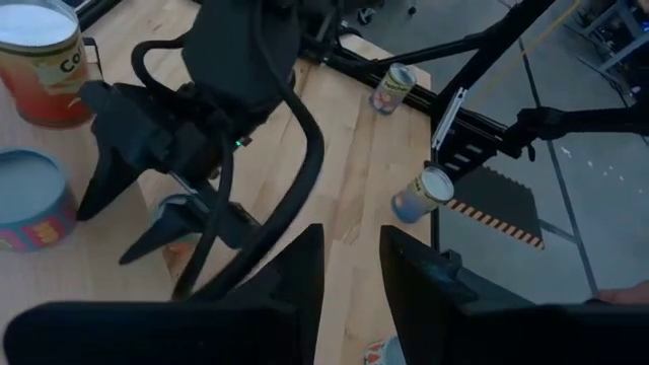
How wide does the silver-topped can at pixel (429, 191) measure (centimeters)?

about 6.3 cm

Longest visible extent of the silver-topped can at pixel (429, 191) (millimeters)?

about 118 mm

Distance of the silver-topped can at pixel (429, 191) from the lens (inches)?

about 22.3 in

